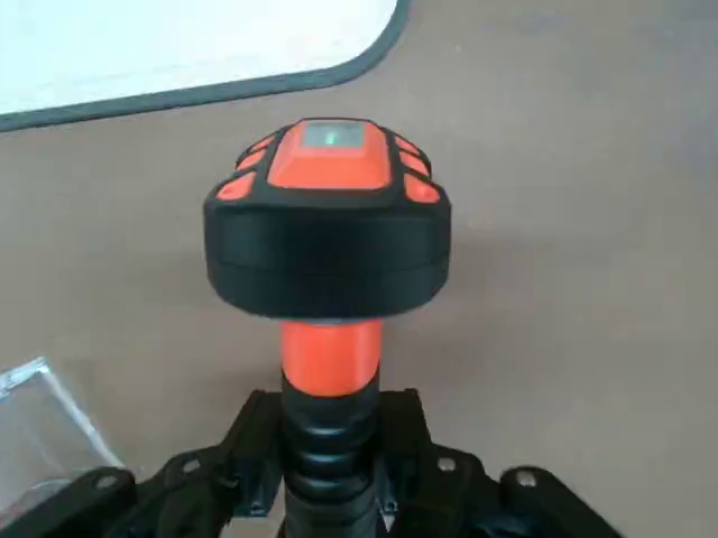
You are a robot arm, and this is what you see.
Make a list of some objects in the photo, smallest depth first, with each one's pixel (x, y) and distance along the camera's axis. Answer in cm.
white board: [54, 53], 20.5 cm
clear plastic container: [46, 441], 23.9 cm

